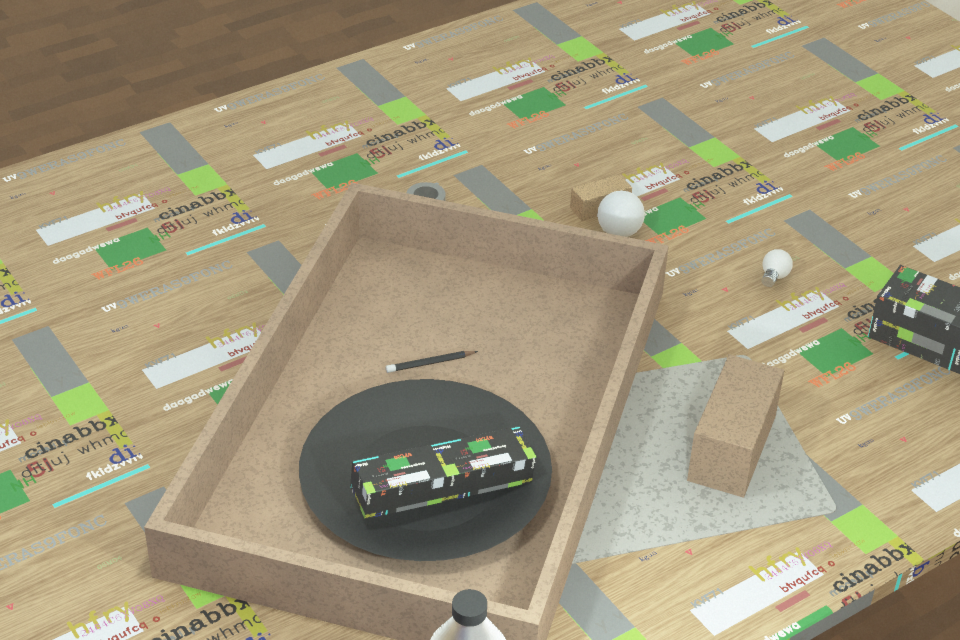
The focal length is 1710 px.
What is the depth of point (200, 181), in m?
2.23
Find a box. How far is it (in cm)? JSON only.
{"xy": [442, 472], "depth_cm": 175.0}
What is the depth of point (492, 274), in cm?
209.3
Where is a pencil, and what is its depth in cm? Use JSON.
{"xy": [428, 361], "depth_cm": 196.1}
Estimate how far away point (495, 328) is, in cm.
201.7
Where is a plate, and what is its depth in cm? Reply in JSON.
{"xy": [410, 427], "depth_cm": 188.2}
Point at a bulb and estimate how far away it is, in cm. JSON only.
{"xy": [776, 266], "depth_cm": 207.9}
